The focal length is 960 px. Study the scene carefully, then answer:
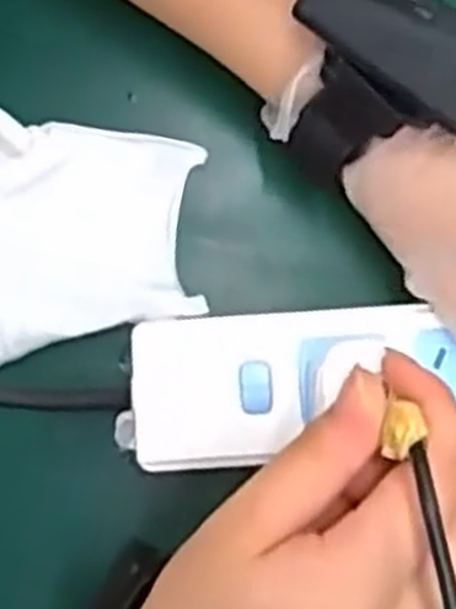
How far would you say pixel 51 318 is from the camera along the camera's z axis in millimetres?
382

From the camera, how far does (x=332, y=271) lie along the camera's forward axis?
1.299 ft

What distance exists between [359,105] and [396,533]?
137mm

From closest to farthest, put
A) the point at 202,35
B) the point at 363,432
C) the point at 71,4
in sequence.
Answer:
the point at 363,432
the point at 202,35
the point at 71,4

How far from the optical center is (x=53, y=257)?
0.386 meters

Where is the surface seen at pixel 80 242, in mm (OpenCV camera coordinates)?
(-59, -25, 386)

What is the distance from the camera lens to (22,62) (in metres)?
0.406

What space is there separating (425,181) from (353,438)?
97 millimetres

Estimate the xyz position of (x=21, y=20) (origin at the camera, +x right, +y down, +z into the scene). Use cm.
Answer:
(-9.2, -12.5, 41.1)

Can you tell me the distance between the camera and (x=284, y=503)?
285 mm

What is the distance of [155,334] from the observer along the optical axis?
36.7 cm

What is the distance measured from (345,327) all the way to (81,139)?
0.132 m

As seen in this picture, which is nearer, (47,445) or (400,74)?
(400,74)

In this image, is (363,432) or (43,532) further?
(43,532)

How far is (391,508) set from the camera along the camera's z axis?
277mm

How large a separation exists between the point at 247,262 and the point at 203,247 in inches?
0.76

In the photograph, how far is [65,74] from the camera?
40.6 centimetres

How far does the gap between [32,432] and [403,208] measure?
0.558 ft

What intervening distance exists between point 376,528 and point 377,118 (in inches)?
5.18

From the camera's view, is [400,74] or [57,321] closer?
[400,74]

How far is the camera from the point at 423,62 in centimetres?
30.5

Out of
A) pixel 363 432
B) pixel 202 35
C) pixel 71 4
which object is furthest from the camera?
pixel 71 4

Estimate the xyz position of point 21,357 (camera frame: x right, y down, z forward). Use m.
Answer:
(-0.082, 0.020, 0.387)
